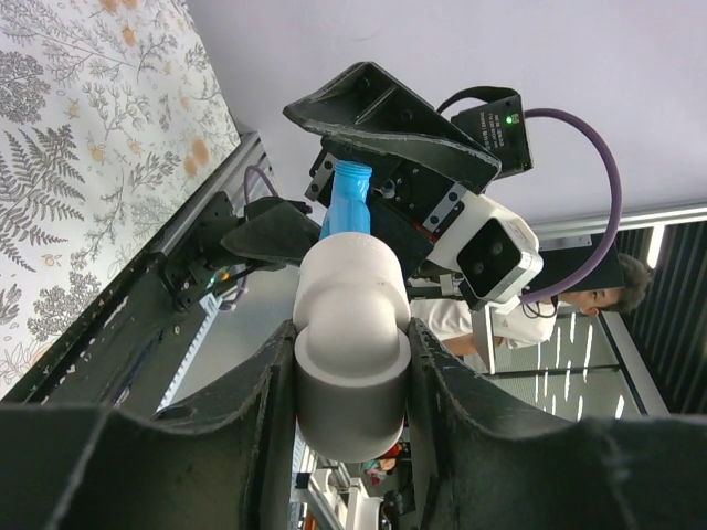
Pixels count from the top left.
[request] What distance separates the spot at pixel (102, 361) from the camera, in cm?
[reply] 40.4cm
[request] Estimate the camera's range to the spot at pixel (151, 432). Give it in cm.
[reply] 4.2cm
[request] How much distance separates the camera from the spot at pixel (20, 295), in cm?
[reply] 33.9cm
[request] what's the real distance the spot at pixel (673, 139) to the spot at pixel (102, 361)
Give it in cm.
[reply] 90.6cm
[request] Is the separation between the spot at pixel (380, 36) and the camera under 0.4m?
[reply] No
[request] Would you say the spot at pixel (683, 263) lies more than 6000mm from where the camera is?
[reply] No
